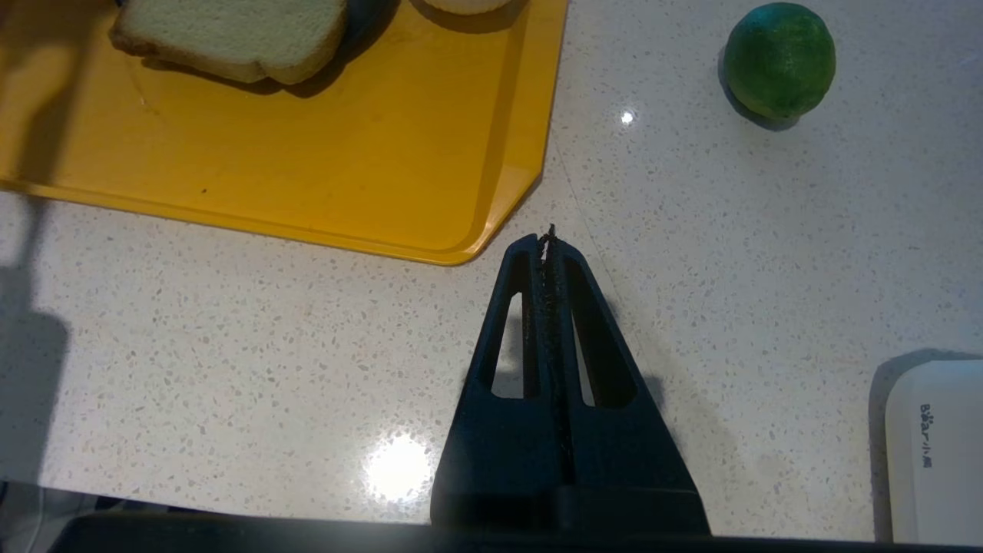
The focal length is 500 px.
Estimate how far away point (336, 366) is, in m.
0.296
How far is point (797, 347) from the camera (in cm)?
30.8
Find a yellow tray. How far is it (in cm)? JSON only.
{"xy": [377, 160], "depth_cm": 32.9}
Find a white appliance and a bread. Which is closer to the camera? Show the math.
White appliance: at (933, 415), depth ≈ 26.0 cm
Bread: at (247, 41), depth ≈ 30.8 cm
Depths: 26.0 < 30.8
Closer to the camera: white appliance
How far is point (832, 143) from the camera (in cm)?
35.0
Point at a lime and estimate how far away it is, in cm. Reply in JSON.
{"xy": [779, 54], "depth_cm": 31.1}
